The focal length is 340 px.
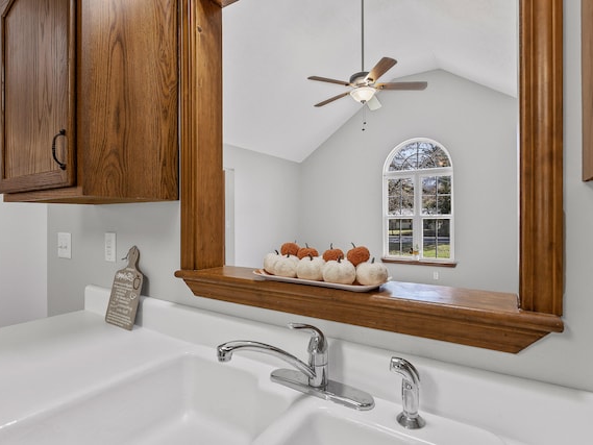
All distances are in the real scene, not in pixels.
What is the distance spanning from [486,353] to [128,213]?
1197mm

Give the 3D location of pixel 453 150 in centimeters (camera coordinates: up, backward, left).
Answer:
(104, -489, -228)

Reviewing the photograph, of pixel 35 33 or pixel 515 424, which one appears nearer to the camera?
pixel 515 424

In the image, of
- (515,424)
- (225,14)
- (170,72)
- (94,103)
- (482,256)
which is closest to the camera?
(515,424)

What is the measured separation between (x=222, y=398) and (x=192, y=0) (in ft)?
3.87

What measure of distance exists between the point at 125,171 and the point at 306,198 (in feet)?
17.5

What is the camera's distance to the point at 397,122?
17.3 feet

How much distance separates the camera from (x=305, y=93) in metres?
4.44

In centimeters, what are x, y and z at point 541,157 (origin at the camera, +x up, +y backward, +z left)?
(11, -59, -43)

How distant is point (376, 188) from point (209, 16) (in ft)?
15.2

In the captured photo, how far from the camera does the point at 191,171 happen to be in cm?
106

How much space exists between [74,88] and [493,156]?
16.3ft

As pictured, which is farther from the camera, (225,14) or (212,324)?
(225,14)

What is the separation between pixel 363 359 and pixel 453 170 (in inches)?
188

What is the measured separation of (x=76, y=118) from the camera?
876 mm

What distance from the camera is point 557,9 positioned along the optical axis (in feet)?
1.93

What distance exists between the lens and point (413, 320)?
2.30ft

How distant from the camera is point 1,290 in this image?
8.76ft

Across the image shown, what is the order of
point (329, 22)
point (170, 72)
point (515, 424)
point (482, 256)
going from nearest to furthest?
point (515, 424) → point (170, 72) → point (329, 22) → point (482, 256)

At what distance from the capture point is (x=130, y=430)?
32.5 inches

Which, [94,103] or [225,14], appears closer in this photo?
[94,103]

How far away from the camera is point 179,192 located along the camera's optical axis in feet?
3.59

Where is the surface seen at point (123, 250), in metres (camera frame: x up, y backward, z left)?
(-0.10, -1.28, 0.64)
